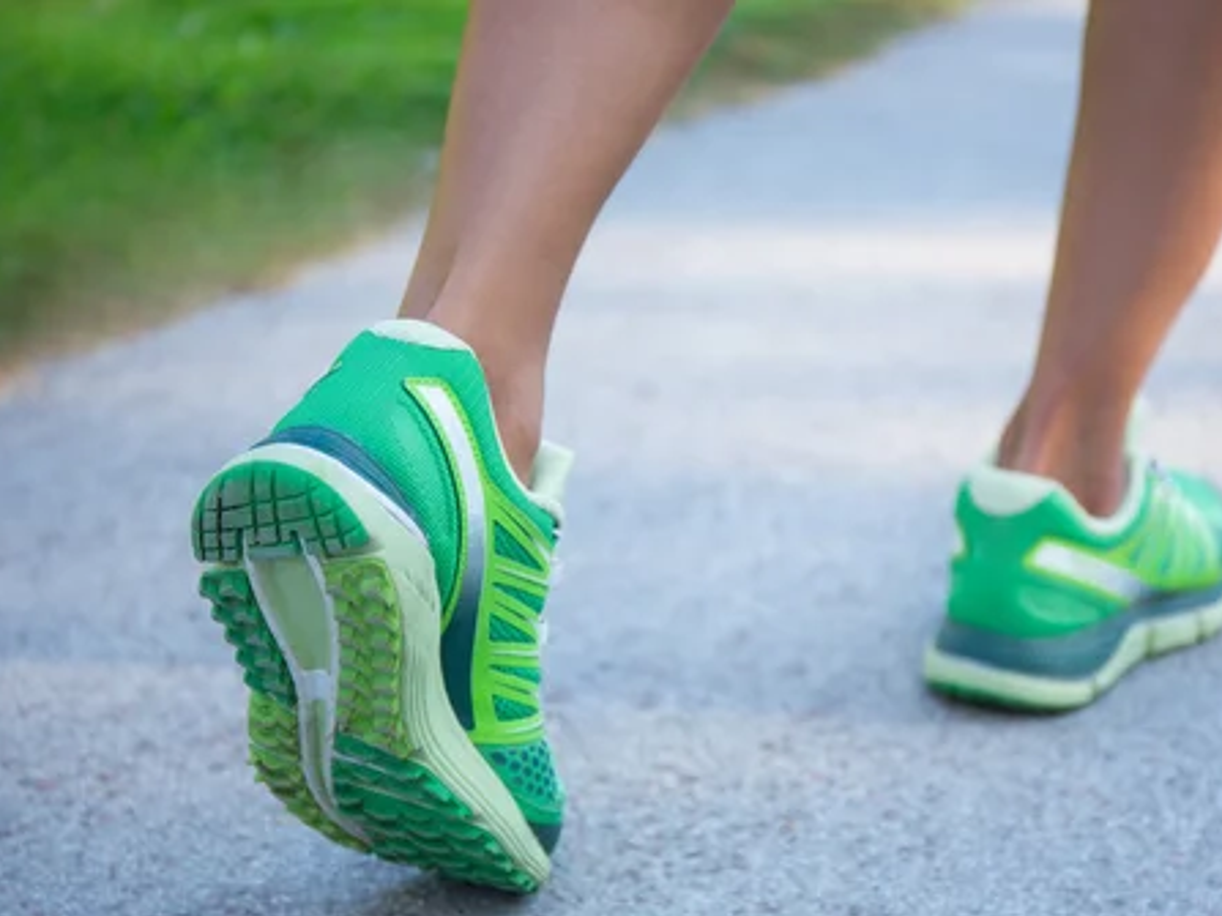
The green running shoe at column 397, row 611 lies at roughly 127 cm from the camera.
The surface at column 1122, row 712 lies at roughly 167 cm from the camera.
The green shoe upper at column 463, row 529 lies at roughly 132 cm from the camera.
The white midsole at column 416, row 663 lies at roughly 129 cm from the camera.
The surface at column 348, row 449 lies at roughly 126 cm from the camera.
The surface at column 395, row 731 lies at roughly 128 cm from the camera.
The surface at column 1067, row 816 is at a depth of 152 cm.
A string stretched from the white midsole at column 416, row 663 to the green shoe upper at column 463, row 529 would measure 7 cm.
